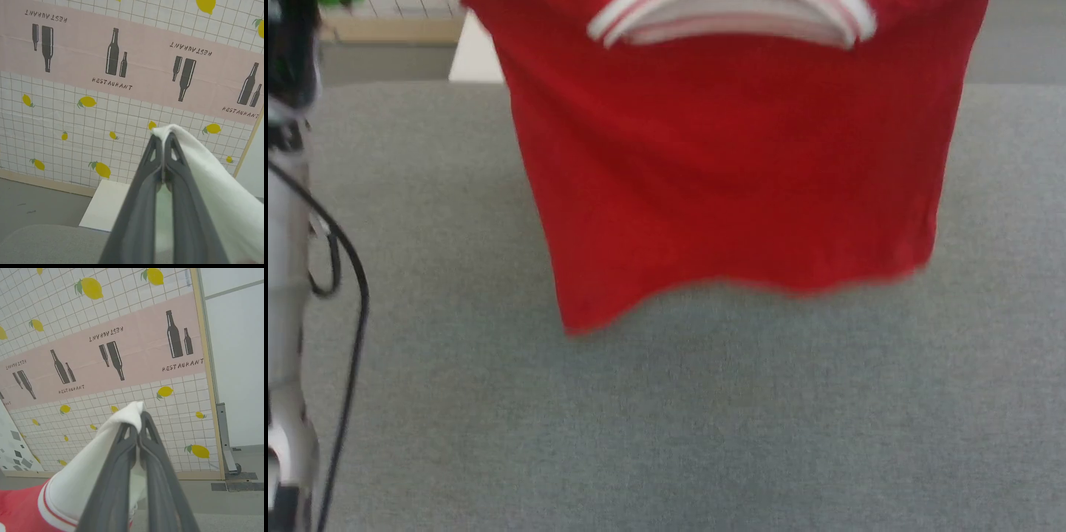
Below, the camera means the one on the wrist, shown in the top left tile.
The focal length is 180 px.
<question>In this photo, does the spot at column 68, row 127 lie less than 600 mm from the point the shot was taken from?
(A) Yes (B) No</question>
<answer>B</answer>
<question>In this photo, does the lemon-and-bottle wall panel at column 105, row 95 lie less than 2000 mm from the point the shot was taken from?
(A) Yes (B) No</question>
<answer>A</answer>
<question>In this photo, does the spot at column 66, row 133 lie less than 400 mm from the point the shot was taken from?
(A) Yes (B) No</question>
<answer>B</answer>
<question>In this photo, does the spot at column 240, row 26 lie less than 400 mm from the point the shot was taken from?
(A) No (B) Yes</question>
<answer>A</answer>
<question>In this photo, does the spot at column 164, row 110 lie less than 500 mm from the point the shot was taken from?
(A) No (B) Yes</question>
<answer>A</answer>
<question>In this photo, does the spot at column 181, row 57 lie less than 1100 mm from the point the shot was taken from?
(A) No (B) Yes</question>
<answer>B</answer>
<question>Estimate the distance between the camera and the spot at column 73, row 218.
(A) 917 mm (B) 450 mm</question>
<answer>A</answer>
<question>What's the spatial distance between the spot at column 164, row 110 and the spot at column 240, row 26?
(A) 449 mm (B) 678 mm (C) 1024 mm (D) 298 mm</question>
<answer>A</answer>
